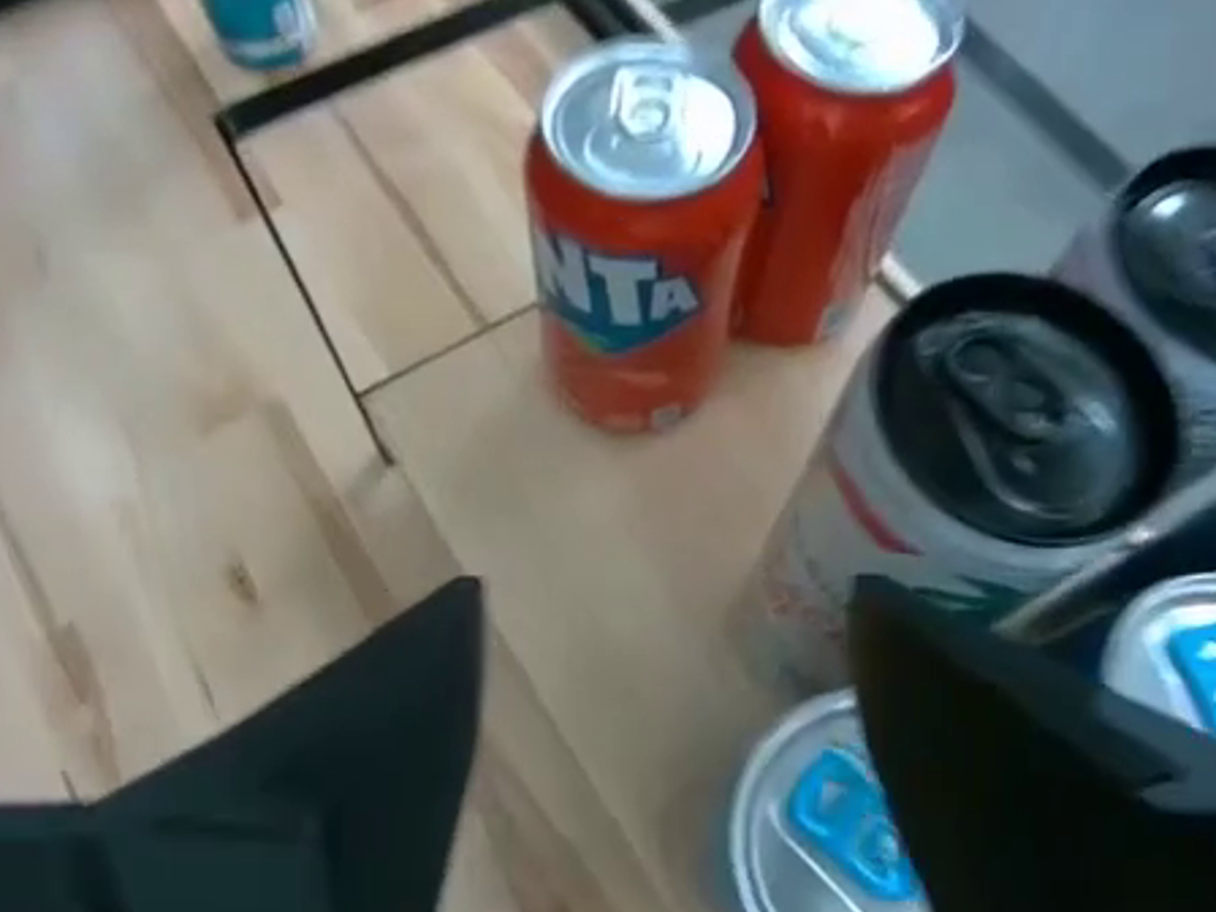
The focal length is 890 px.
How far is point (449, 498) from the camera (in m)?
0.31
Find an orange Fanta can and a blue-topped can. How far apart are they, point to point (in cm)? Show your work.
Orange Fanta can: at (647, 234), depth ≈ 21.8 cm
Blue-topped can: at (826, 802), depth ≈ 14.7 cm
Offset in the image plane ≈ 11.7 cm
Depth offset = 21.8 - 14.7 = 7.1 cm
Straight-line distance = √(offset in the image plane² + depth offset²) = √(11.7² + 7.1²) = 13.7 cm
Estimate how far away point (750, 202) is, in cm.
22.7
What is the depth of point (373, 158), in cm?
43.2
